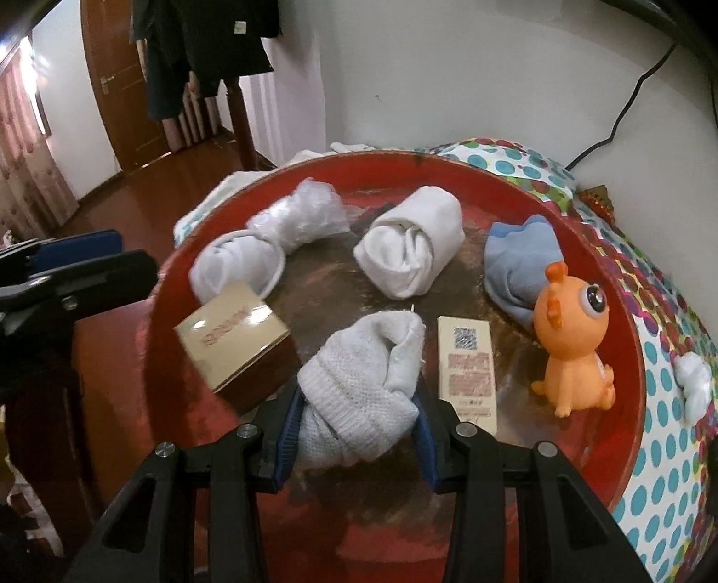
How far is the rolled white knit sock at pixel x=363, y=388 from me, looking through this camera?

0.087 m

Estimate the true distance between pixel x=396, y=252 and the rolled white knit sock at pixel x=363, y=388.

0.087 m

Please verify whether the lens is less than 0.23 m from pixel x=180, y=297.

yes

What depth does the camera see pixel x=528, y=164 at?

0.282 m

